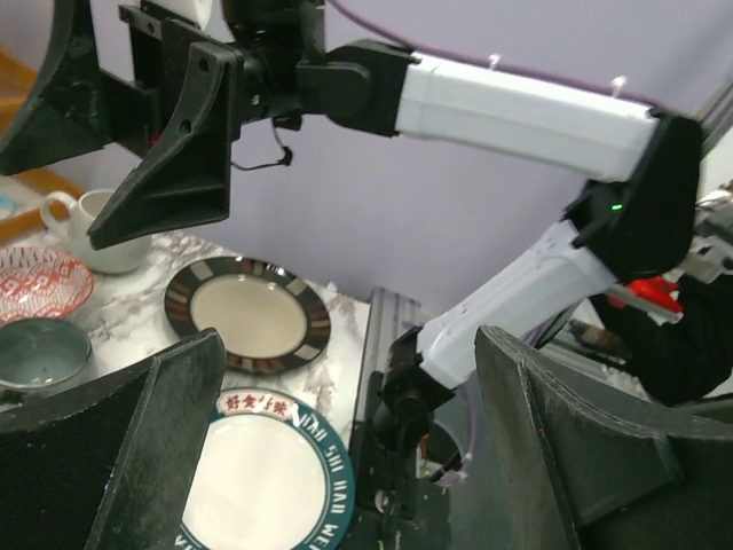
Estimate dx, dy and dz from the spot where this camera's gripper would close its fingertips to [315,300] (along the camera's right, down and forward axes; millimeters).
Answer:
(-76, 11, 531)

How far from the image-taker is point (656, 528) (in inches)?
2.37

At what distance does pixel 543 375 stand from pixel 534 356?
0.01m

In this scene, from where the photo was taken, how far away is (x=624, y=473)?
0.208 feet

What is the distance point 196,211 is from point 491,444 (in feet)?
1.69

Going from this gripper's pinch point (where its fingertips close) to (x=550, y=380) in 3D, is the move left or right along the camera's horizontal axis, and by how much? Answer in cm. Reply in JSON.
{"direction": "right", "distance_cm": 4.5}

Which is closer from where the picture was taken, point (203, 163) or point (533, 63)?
point (203, 163)

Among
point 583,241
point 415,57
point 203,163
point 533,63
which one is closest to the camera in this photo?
point 203,163

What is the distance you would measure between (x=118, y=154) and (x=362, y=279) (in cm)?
44.2

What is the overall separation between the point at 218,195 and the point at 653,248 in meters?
0.32

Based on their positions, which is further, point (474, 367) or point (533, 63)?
point (533, 63)

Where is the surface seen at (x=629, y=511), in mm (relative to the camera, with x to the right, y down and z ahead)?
(37, 33, 63)

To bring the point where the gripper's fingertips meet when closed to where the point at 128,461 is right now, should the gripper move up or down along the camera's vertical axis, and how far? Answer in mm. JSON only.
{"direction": "down", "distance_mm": 18}

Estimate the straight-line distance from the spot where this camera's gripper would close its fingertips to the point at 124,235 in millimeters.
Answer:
167

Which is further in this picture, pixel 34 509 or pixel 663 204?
pixel 663 204

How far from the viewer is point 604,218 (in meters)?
0.34

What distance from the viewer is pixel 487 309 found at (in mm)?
415

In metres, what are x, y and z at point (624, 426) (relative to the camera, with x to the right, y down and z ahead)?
(0.038, 0.022, 0.067)

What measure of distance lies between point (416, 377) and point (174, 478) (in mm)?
366

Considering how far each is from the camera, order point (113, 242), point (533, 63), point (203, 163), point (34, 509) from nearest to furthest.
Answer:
point (34, 509) < point (113, 242) < point (203, 163) < point (533, 63)

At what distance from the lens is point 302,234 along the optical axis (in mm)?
751

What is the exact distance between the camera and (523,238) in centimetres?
71.6

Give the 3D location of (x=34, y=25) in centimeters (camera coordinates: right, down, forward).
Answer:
(-46.0, -35.0, 61.0)

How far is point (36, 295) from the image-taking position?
0.50 m

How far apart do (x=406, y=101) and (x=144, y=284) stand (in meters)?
0.45

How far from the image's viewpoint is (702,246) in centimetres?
44.9

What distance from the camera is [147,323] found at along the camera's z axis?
552 millimetres
